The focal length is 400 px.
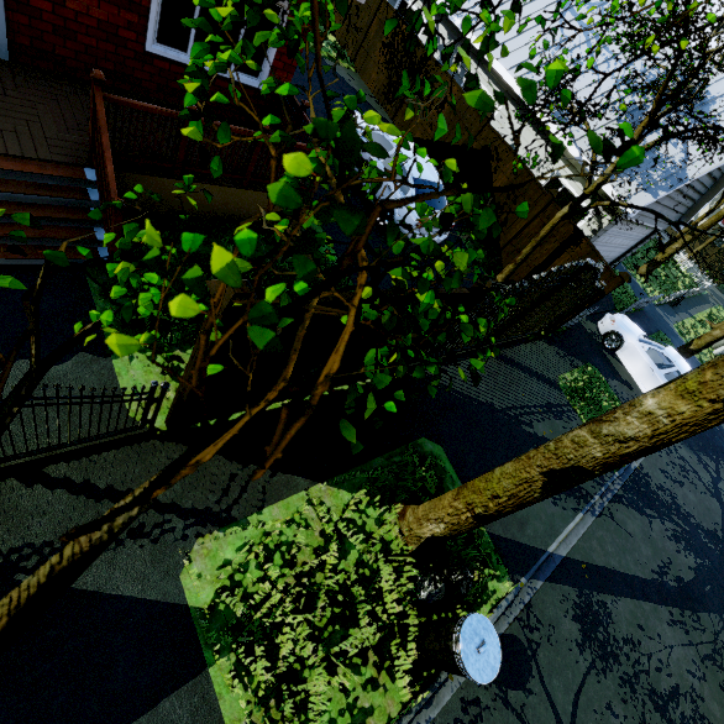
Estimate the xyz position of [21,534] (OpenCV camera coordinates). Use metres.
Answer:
(-3.15, 1.60, 3.66)

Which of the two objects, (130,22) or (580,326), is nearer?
(130,22)

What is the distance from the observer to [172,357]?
164 centimetres

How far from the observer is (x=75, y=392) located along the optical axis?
14.7ft

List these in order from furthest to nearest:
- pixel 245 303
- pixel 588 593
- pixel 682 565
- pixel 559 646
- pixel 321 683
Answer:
pixel 682 565, pixel 588 593, pixel 559 646, pixel 321 683, pixel 245 303

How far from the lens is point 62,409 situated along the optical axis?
434 centimetres

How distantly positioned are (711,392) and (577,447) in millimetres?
1165

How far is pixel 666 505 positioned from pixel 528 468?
367 inches

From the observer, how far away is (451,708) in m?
4.94

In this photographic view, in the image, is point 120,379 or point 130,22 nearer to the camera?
point 120,379

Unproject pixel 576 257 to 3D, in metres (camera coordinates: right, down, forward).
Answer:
(5.89, -2.86, 10.85)

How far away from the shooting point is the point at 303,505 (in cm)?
521

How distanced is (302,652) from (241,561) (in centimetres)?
117

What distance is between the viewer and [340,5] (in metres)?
2.44

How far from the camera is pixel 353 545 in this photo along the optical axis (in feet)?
17.4

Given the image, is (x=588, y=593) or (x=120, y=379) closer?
(x=120, y=379)

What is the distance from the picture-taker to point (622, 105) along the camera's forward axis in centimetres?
623

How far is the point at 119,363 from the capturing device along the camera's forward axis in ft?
16.1

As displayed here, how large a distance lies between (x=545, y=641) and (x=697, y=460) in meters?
11.1

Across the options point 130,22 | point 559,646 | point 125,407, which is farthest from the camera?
point 559,646

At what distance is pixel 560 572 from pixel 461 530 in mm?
3581

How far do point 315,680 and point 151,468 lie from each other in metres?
2.96

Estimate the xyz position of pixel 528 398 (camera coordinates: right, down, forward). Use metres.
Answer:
(4.02, 0.89, 9.54)
